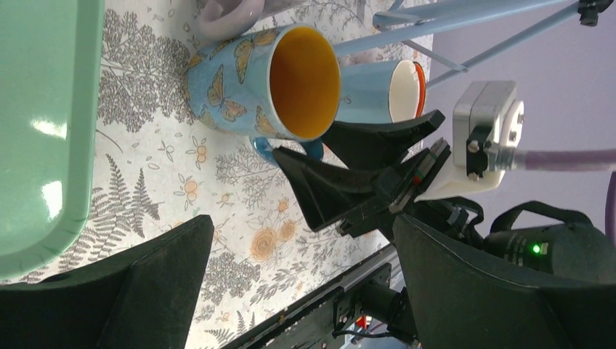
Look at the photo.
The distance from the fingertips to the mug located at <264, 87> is 10.2cm.
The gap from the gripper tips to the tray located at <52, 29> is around 21.0cm.
